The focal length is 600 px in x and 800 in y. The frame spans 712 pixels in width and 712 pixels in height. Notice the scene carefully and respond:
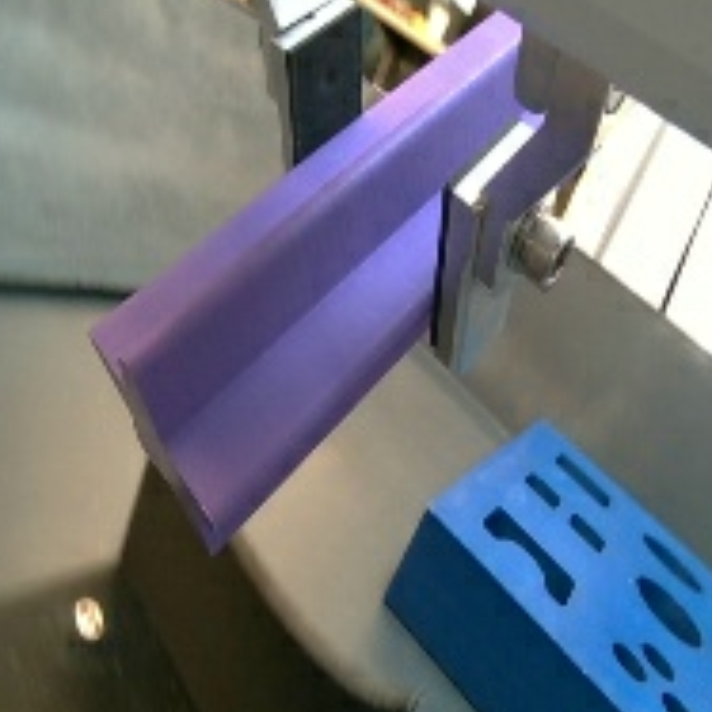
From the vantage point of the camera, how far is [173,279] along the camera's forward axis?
0.116 metres

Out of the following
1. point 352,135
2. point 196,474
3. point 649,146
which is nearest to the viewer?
point 196,474

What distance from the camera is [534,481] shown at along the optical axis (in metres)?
0.393

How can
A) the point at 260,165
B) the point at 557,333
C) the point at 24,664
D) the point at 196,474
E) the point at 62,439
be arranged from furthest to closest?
the point at 557,333 → the point at 260,165 → the point at 62,439 → the point at 24,664 → the point at 196,474

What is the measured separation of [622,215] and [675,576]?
0.331 metres

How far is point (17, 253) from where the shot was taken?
337 mm

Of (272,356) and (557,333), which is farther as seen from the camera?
(557,333)

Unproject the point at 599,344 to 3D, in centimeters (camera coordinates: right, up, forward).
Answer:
(22.5, 0.8, 54.6)

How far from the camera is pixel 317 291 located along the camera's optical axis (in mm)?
131

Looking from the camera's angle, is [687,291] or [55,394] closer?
[55,394]

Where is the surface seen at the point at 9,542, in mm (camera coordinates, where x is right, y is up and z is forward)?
(-133, -54, 226)

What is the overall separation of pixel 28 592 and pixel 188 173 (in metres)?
0.291

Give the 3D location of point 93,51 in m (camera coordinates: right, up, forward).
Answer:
(-0.176, 0.153, 0.400)

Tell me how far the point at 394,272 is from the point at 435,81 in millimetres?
42

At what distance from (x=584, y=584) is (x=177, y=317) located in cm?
27.5

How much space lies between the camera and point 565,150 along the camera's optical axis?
4.09 inches

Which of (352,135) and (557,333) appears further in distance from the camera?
(557,333)

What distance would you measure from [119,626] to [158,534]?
0.028 meters

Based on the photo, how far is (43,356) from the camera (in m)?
0.314

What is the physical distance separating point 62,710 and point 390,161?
0.161 m

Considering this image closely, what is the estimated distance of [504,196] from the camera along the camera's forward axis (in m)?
0.107

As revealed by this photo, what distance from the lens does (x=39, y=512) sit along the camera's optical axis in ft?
0.795

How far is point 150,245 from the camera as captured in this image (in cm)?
40.9
